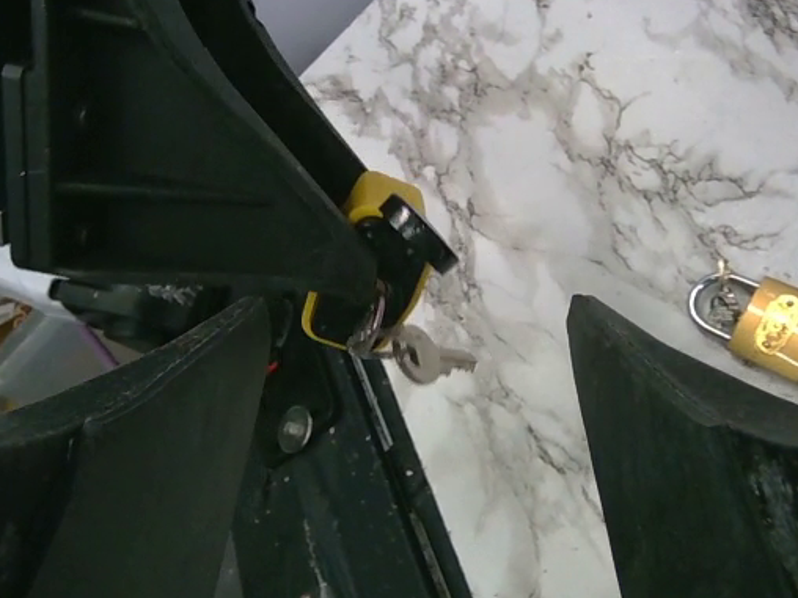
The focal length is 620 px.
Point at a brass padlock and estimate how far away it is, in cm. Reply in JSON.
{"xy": [779, 333], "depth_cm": 25.0}
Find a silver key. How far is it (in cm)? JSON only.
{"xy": [424, 361], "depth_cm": 18.2}
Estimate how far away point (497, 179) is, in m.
0.393
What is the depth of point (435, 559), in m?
0.315
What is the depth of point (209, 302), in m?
0.384
